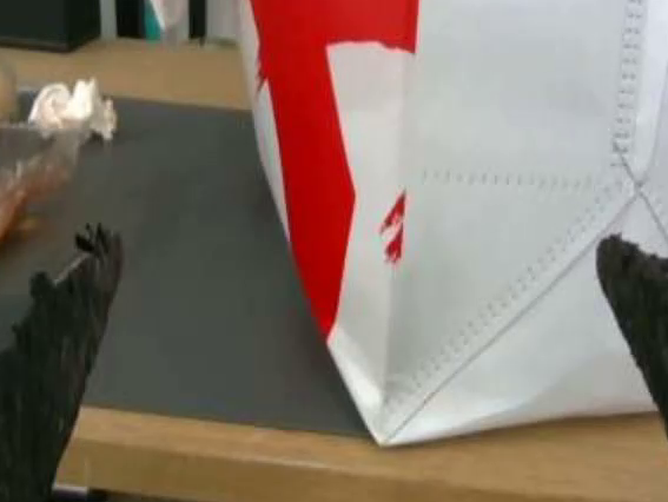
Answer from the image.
What distance is the surface at [521, 367] from the camera at? A rough figure will do.
0.26 m.
Tell me if the surface at [595, 30] is beyond 0.49 m from the camera. Yes or no?
No.
Camera-to-surface at [522, 72] range? A rough figure will do.
0.23 m.
The surface at [239, 213] or the surface at [653, 39]: which one is farther away from the camera?
The surface at [239, 213].
